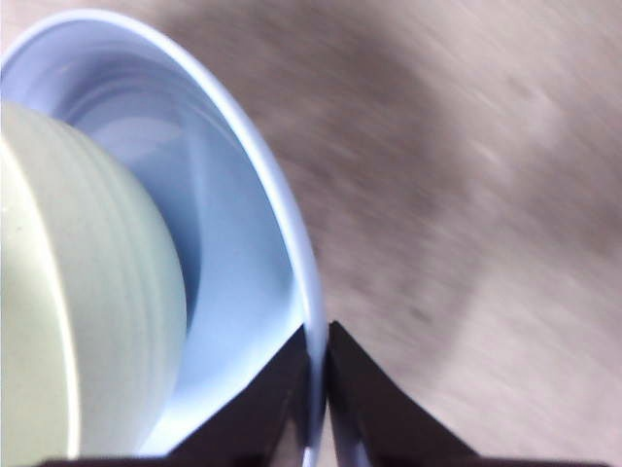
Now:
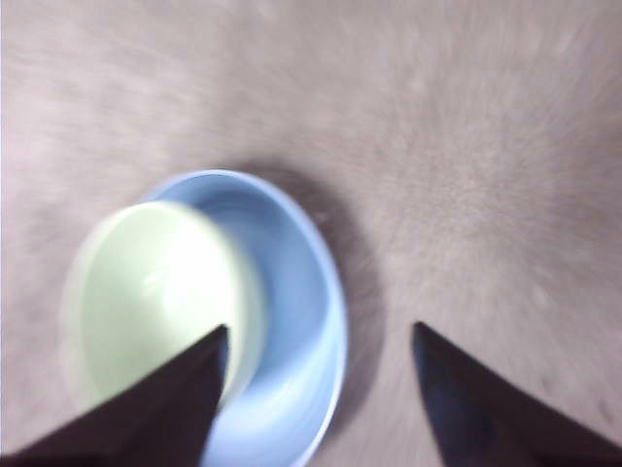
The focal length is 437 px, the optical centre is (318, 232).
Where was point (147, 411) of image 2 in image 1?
on the gripper
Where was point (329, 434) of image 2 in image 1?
hidden
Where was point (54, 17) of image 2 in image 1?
out of view
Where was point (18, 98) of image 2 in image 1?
out of view
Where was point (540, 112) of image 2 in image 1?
out of view
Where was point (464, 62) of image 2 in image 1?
out of view
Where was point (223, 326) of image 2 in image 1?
on the gripper
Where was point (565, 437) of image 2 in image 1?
on the gripper
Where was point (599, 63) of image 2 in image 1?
out of view
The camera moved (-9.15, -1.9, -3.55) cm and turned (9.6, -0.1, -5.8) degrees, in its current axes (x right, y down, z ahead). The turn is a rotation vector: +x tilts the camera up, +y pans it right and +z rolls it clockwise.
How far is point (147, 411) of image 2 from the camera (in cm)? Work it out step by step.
Same point in image 1: it moves with the camera, so can't triangulate
Estimated depth ≈ 7.9 cm
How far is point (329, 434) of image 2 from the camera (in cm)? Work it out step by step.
Same point in image 1: hidden, so can't triangulate
Estimated depth ≈ 24.6 cm
